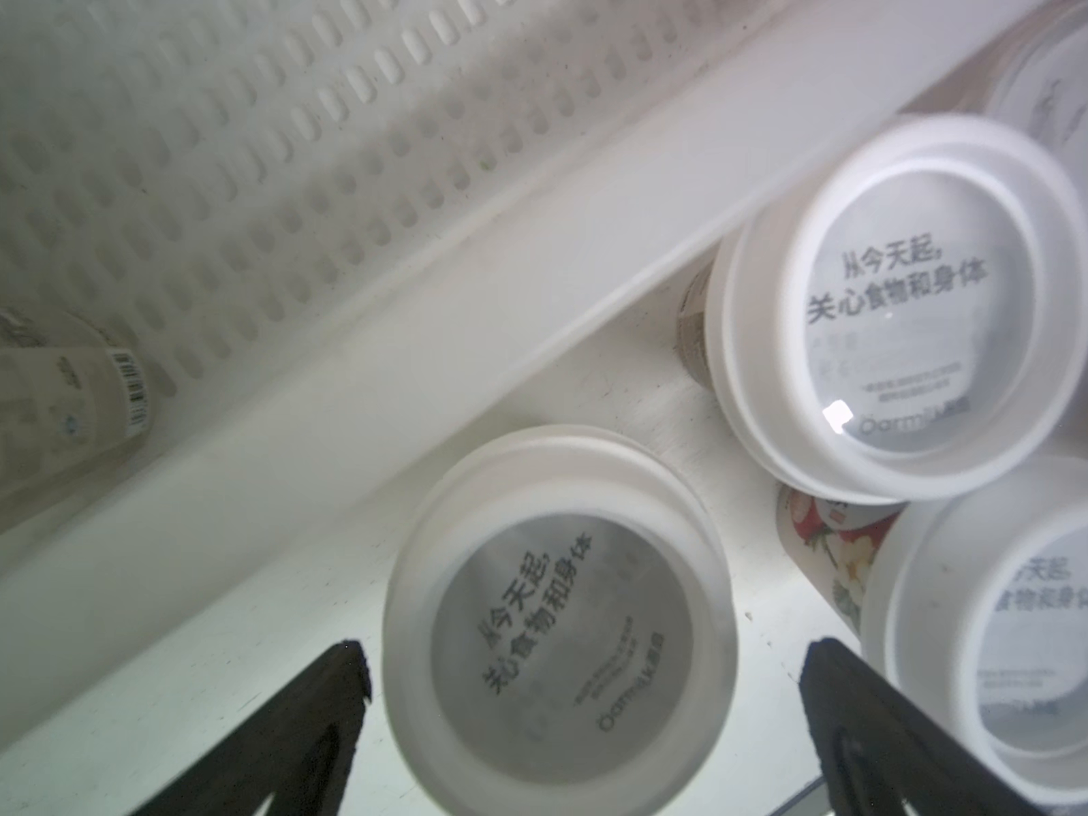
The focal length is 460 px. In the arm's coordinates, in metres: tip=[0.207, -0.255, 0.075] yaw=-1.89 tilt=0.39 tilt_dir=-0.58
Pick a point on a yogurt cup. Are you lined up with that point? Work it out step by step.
Yogurt cup: at (561, 625)
Going straight down, the gripper lands at: (587, 660)
Error right in the picture ~ -0.006 m
Error up in the picture ~ 0.008 m
Picture right, in the arm's axes = (cos(yaw), sin(yaw)) = (cos(-1.89), sin(-1.89)) = (-0.314, -0.949)
Picture up, in the arm's axes = (-sin(yaw), cos(yaw)) = (0.949, -0.314)
Move = error right * picture right + error up * picture up = -0.006 * (-0.314, -0.949) + 0.008 * (0.949, -0.314) = (0.009, 0.003) m
New position = tip + move = (0.207, -0.255) + (0.009, 0.003) = (0.216, -0.252) m
Distance to move = sqrt(0.009**2 + 0.003**2) = 0.009 m
Lined up (within 0.02 m)? 0.009 < 0.02, so yes
